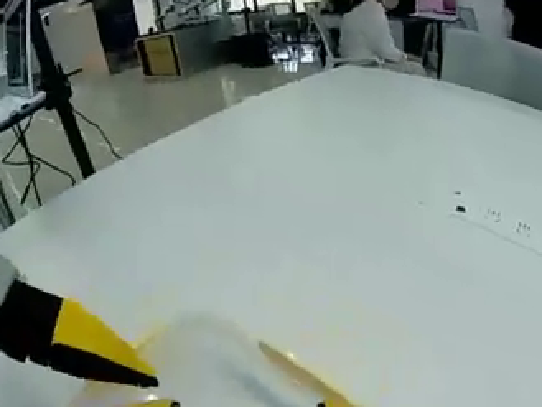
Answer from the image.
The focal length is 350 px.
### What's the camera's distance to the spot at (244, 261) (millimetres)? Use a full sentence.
Measured from the camera, the spot at (244, 261) is 291 millimetres away.

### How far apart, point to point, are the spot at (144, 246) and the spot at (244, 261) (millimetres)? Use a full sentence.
The segment joining the spot at (144, 246) and the spot at (244, 261) has a length of 106 millimetres.

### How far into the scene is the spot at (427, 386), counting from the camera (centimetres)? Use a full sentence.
Measured from the camera, the spot at (427, 386) is 18.2 centimetres away.

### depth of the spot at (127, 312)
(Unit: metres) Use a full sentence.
The z-distance from the camera to the spot at (127, 312) is 0.255 metres.

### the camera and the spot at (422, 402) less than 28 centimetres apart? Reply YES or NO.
YES.

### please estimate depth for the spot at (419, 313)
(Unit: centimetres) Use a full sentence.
The spot at (419, 313) sits 22.8 centimetres from the camera.

